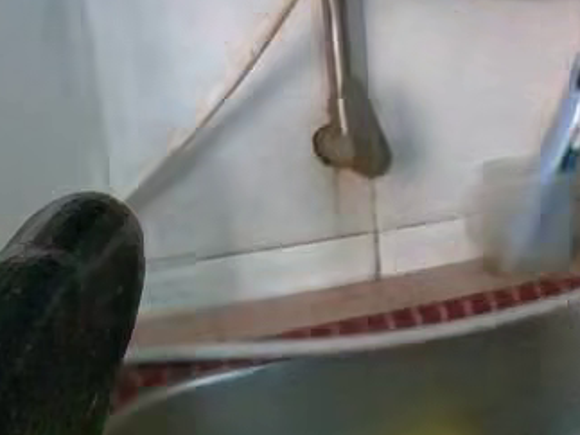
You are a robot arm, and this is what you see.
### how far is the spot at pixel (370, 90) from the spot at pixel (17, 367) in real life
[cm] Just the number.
47.8

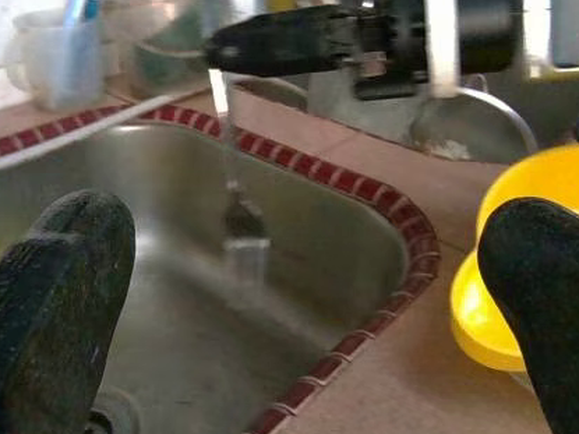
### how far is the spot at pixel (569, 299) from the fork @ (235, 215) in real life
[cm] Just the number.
42.5

